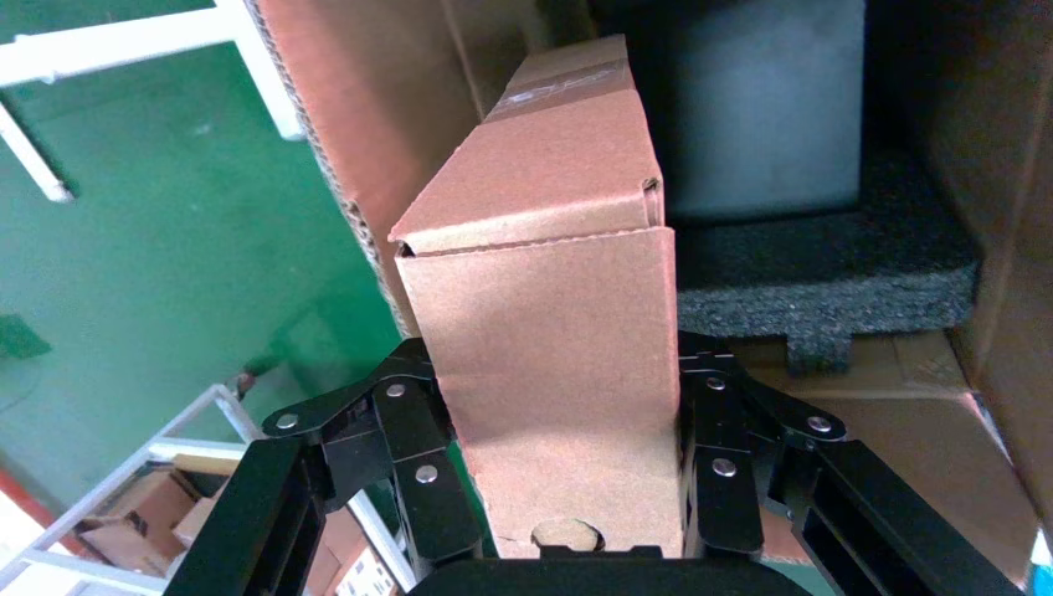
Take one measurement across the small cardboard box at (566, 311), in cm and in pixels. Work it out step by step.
Physical size ≈ 5.5 cm
Opposite edges: (425, 341), (674, 290)
Size in the image = √((674 − 425)² + (341 − 290)²) = 254 px
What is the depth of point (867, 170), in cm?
39.7
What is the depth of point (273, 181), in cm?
140.0
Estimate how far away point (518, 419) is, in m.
0.128
